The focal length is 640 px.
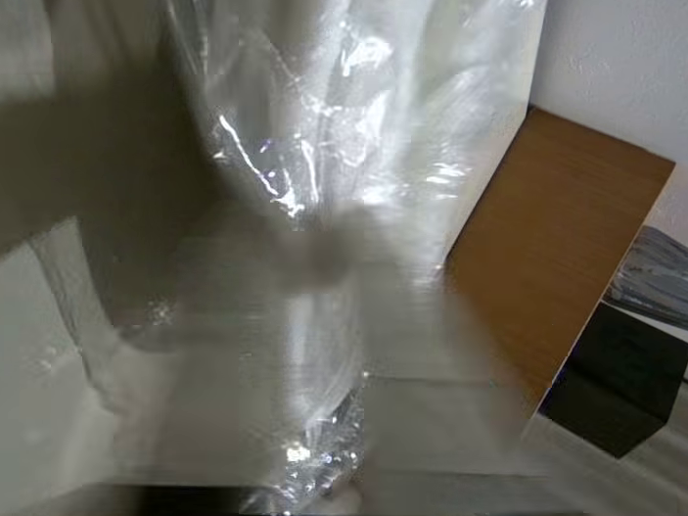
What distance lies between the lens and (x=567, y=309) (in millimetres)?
682

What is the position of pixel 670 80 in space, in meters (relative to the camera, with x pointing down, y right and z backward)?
(-0.139, 0.253, -0.540)

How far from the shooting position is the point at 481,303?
0.700 m

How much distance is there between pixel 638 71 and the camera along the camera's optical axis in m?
0.553

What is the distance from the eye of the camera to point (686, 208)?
788 mm

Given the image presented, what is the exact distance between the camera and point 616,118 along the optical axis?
65.9 cm

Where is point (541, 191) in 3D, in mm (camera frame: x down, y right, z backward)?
(-70, 203, -706)

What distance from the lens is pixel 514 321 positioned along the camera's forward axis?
69.0 cm

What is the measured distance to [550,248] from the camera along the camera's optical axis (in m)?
0.694

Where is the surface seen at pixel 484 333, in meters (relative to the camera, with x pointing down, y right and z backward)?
(0.076, 0.137, -0.667)

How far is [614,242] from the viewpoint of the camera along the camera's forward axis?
68.3 centimetres

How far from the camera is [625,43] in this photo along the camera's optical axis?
20.37 inches
